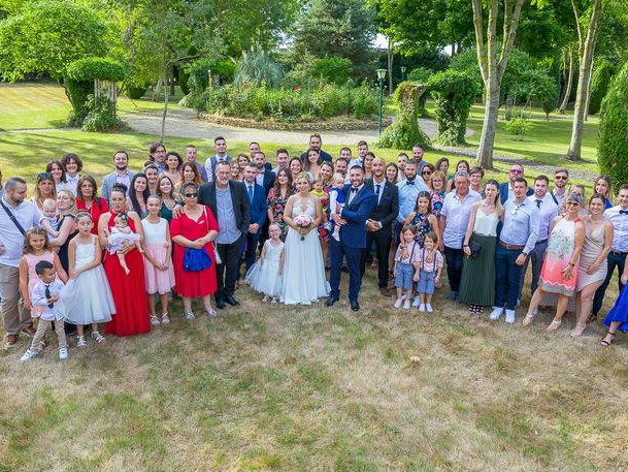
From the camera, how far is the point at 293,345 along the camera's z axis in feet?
18.9

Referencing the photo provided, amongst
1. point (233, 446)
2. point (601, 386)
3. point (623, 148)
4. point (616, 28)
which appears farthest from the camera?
point (616, 28)

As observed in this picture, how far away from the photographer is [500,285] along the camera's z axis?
253 inches

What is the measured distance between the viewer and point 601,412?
4671 mm

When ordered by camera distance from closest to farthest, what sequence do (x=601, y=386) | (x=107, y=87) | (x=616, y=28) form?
1. (x=601, y=386)
2. (x=107, y=87)
3. (x=616, y=28)

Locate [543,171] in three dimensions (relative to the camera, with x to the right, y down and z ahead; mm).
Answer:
(7193, -1999, 15440)

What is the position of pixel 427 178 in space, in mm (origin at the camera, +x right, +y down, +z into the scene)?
(1732, -881, 7554)

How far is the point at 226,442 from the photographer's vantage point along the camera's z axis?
165 inches

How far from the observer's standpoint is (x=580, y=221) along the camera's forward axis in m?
5.77

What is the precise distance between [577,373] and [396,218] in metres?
2.93

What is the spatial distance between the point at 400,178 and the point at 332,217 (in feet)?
6.07

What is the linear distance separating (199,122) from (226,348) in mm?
19538

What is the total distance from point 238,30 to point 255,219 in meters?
30.9

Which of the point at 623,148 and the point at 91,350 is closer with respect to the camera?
the point at 91,350

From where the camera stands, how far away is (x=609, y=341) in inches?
228

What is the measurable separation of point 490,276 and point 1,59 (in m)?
21.2

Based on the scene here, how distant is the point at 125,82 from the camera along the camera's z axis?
2284 centimetres

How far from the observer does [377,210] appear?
21.8 ft

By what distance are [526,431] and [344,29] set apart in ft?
124

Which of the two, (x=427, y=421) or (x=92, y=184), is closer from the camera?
(x=427, y=421)

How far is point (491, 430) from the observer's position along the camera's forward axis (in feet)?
14.4

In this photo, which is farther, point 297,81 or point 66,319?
point 297,81

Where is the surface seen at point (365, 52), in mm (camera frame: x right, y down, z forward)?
(4101, -14577, 39407)
